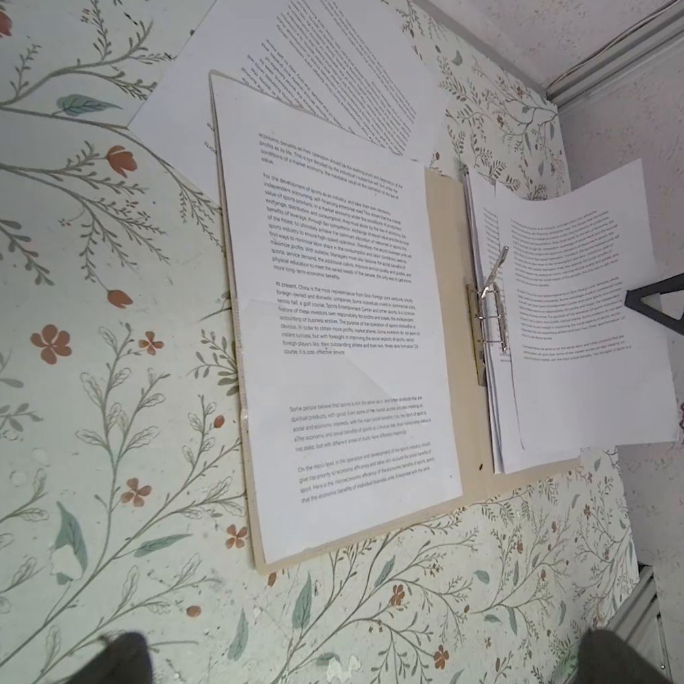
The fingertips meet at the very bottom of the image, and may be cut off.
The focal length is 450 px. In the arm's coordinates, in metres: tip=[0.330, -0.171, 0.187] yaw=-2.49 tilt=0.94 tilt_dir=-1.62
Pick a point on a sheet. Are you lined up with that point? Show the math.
Sheet: at (336, 279)
Where the gripper would land if lowered straight down: (124, 564)
Error right in the picture: about 0.131 m
Error up in the picture: about 0.183 m
Picture right, in the arm's axes = (cos(yaw), sin(yaw)) = (cos(-2.49), sin(-2.49)) = (-0.795, -0.606)
Picture up, in the arm's axes = (-sin(yaw), cos(yaw)) = (0.606, -0.795)
Move = error right * picture right + error up * picture up = 0.131 * (-0.795, -0.606) + 0.183 * (0.606, -0.795) = (0.007, -0.225) m
New position = tip + move = (0.330, -0.171) + (0.007, -0.225) = (0.337, -0.396) m
Distance to move = sqrt(0.007^2 + (-0.225)^2) = 0.225 m
Lined up (within 0.02 m)? 0.225 >= 0.02, so no
